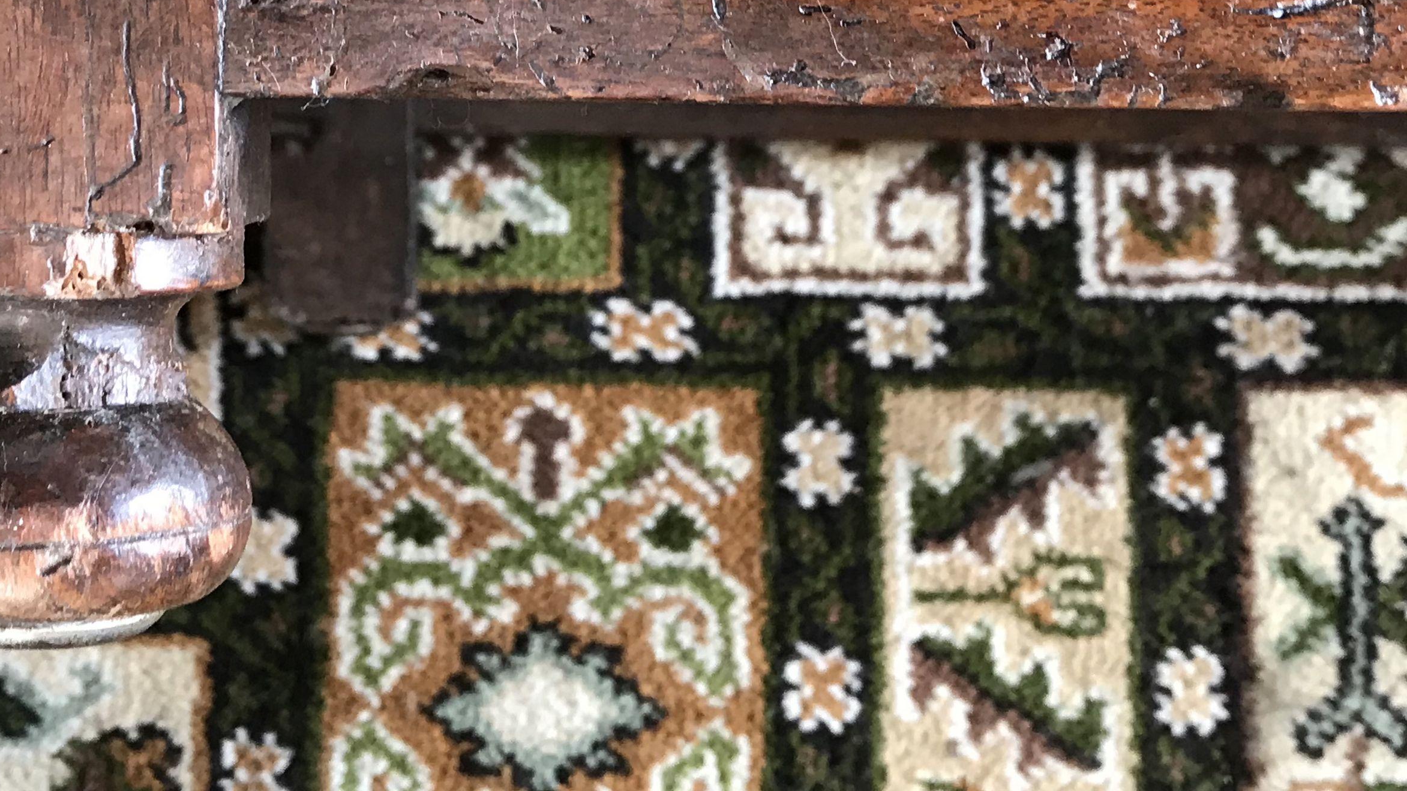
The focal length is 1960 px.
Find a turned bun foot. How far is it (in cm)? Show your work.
Position in the image: (58, 456)
Edges: (54, 256), (58, 643)
Size in the image = √((58 − 54)² + (643 − 256)²) = 387 px
True size ≈ 5.3 cm
Depth = focal length × true size ÷ size in the image = 1960 × 5.3 ÷ 387 = 26.8 cm
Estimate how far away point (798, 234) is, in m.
0.390
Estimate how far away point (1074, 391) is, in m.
0.386
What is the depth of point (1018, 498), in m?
0.387
